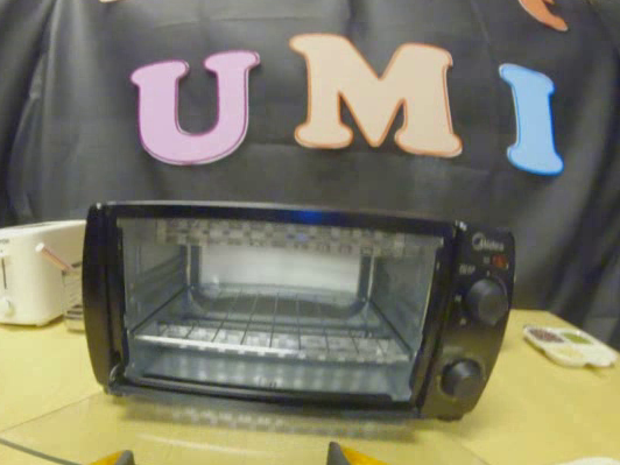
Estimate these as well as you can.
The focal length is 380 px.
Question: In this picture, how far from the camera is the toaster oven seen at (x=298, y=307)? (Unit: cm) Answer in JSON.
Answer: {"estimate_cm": 48.0}

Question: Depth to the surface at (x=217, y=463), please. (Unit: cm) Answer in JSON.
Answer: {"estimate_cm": 22.2}

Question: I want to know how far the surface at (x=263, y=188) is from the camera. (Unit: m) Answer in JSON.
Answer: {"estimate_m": 0.766}

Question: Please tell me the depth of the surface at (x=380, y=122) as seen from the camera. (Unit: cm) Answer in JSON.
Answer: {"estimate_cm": 74.4}

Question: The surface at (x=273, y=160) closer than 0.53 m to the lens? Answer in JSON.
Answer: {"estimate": false}

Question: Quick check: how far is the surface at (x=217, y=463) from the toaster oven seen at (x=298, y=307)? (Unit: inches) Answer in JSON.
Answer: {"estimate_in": 10.8}

